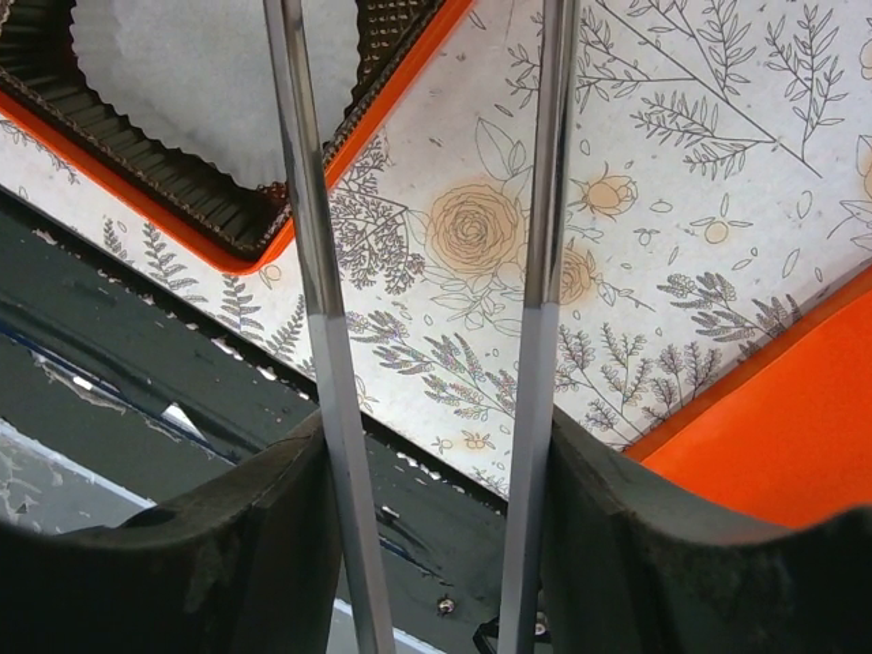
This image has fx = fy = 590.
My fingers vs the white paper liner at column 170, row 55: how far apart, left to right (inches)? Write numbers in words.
left four inches
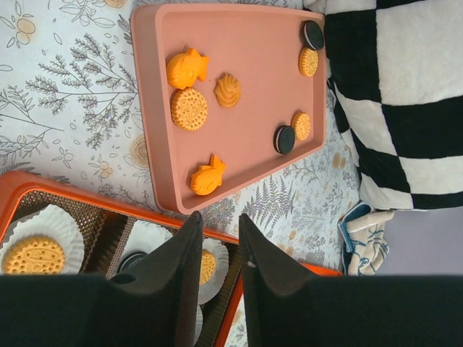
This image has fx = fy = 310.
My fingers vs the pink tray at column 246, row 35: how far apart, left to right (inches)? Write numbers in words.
right one inch
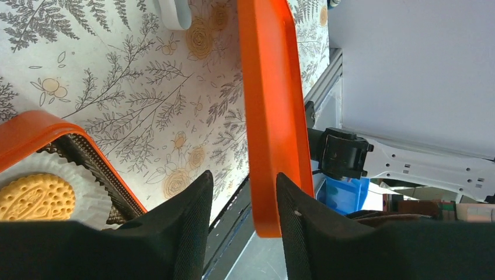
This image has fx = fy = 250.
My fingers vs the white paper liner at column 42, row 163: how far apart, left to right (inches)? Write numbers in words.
left six inches
